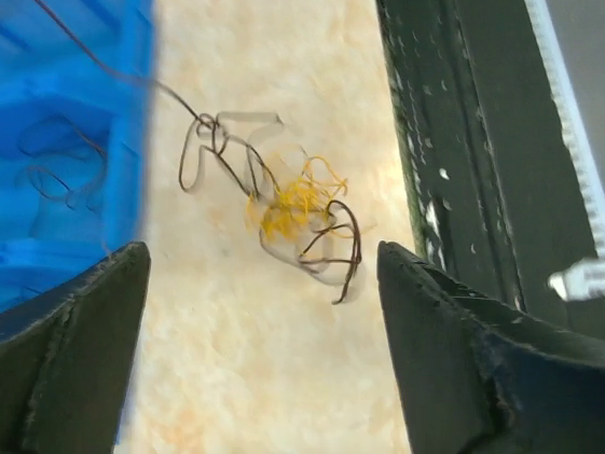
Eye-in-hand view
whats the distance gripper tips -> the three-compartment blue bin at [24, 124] 408 mm
